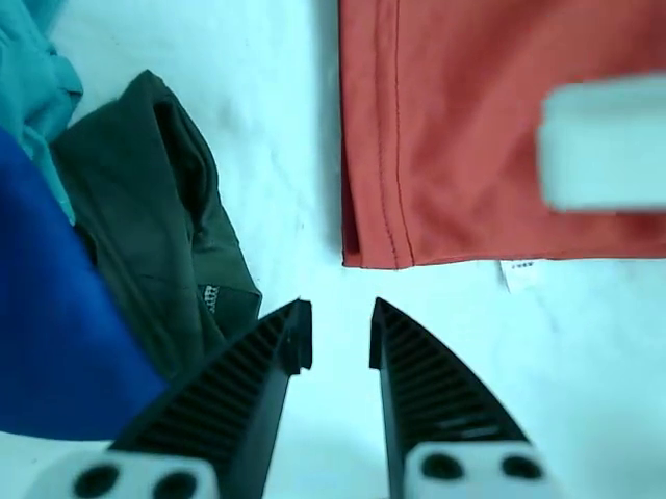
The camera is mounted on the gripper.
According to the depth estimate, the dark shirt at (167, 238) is 16cm from the camera.
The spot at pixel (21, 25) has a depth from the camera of 14cm.
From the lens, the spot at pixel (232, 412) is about 9cm away.
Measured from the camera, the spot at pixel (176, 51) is 17cm away.
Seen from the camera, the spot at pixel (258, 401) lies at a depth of 9cm.
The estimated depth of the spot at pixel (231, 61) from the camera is 17cm.
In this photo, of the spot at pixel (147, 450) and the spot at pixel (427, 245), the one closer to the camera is the spot at pixel (147, 450).
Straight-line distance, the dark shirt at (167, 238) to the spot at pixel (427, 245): 10cm.
